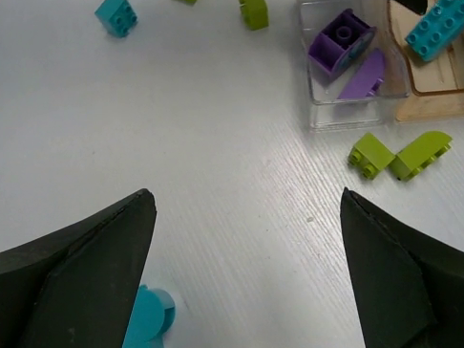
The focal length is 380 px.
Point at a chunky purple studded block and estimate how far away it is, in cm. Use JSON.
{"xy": [339, 41], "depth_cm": 34.1}
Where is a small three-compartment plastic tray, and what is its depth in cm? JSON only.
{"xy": [315, 109], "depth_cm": 31.4}
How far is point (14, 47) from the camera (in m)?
0.413
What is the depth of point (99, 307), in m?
0.100
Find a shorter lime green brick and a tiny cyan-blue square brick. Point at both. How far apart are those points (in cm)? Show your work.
Shorter lime green brick: pixel (254, 6), depth: about 37.0 cm
Tiny cyan-blue square brick: pixel (116, 13), depth: about 38.2 cm
Offset in the image plane: about 14.2 cm
Depth offset = 38.2 - 37.0 = 1.2 cm
Distance = sqrt(offset in the image plane^2 + depth offset^2) = sqrt(14.2^2 + 1.2^2) = 14.3 cm
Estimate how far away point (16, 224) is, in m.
0.351
